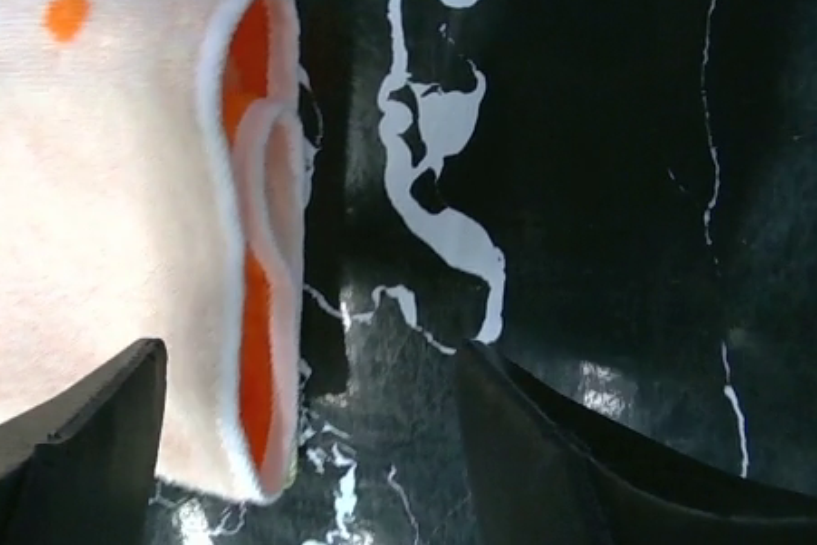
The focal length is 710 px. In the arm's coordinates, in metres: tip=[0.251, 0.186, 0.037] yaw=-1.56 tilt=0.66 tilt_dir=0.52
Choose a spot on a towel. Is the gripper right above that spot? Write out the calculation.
Towel: pixel (17, 163)
Going straight down, the gripper lands at: (351, 312)
Gap right in the picture ≈ -0.075 m
Gap up in the picture ≈ 0.037 m
Picture right, in the arm's axes = (cos(yaw), sin(yaw)) = (cos(-1.56), sin(-1.56)) = (0.011, -1.000)
Picture up, in the arm's axes = (-sin(yaw), cos(yaw)) = (1.000, 0.011)
Move = gap right × picture right + gap up × picture up = -0.075 × (0.011, -1.000) + 0.037 × (1.000, 0.011) = (0.036, 0.075) m
Target = tip + move = (0.251, 0.186) + (0.036, 0.075) = (0.287, 0.261) m
Length of the move = √(0.036² + 0.075²) = 0.083 m
Lined up (within 0.02 m)? 0.083 ≥ 0.02, so no
